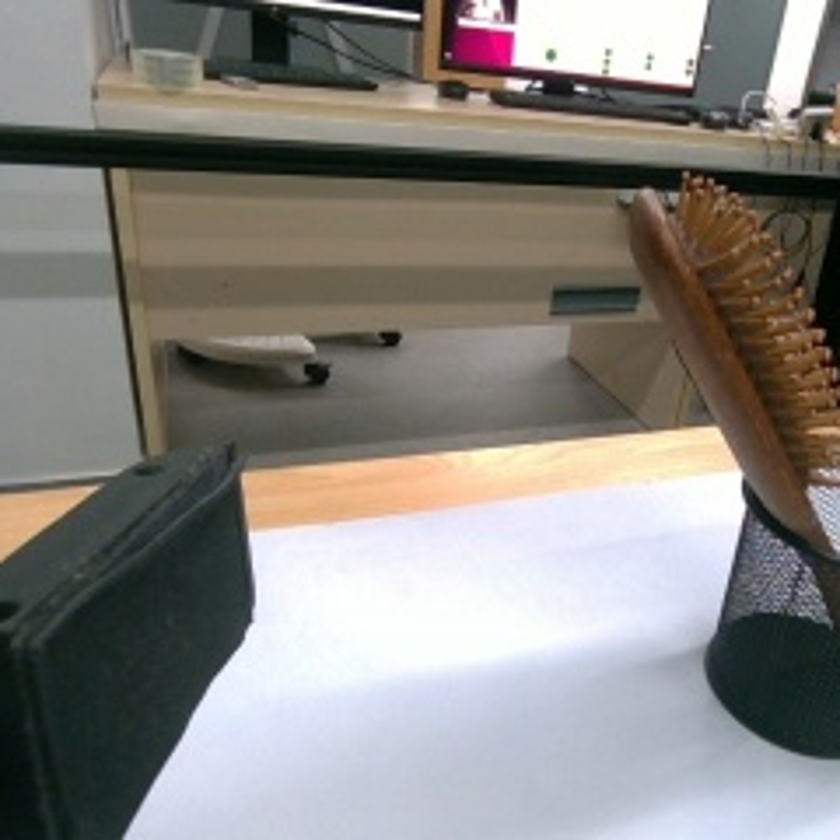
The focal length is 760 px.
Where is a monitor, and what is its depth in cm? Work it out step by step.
Location: (624, 43)
Edge pixels: (439, 47), (705, 47)
Span in the image = 705 - 439 = 266 px
Physical span ≈ 61.9 cm
Depth = focal length × physical span / span in the image = 760 × 61.9 / 266 = 176.9 cm
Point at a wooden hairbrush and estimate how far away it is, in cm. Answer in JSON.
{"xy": [712, 264], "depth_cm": 23.0}
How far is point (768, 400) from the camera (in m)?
0.249
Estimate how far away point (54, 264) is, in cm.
119.4
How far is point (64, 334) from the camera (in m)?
1.243
